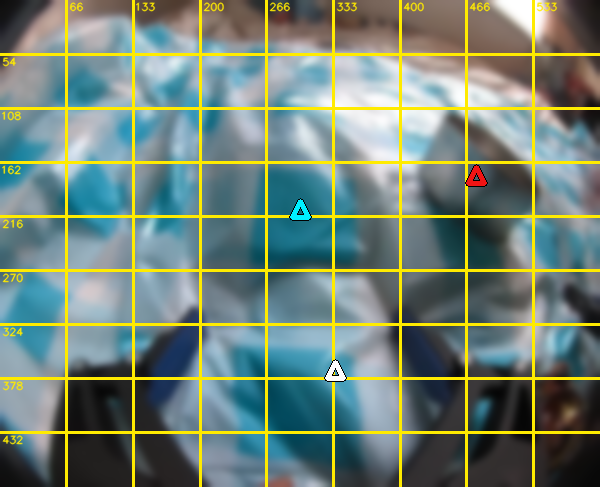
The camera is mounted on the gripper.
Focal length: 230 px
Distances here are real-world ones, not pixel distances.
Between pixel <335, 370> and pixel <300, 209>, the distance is eighty-one millimetres.
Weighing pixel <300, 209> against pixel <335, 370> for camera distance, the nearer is pixel <335, 370>.
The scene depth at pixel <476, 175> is one hundred four millimetres.
